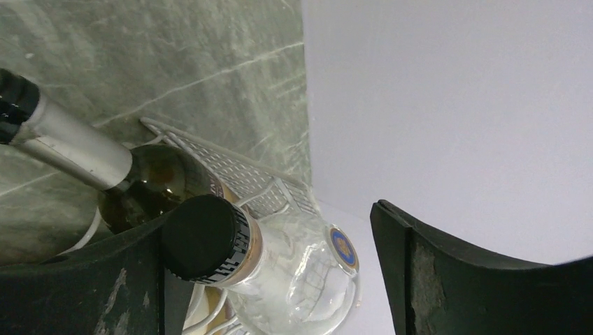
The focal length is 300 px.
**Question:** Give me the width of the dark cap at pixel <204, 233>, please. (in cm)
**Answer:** 2.9

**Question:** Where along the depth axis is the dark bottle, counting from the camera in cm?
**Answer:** 18.6

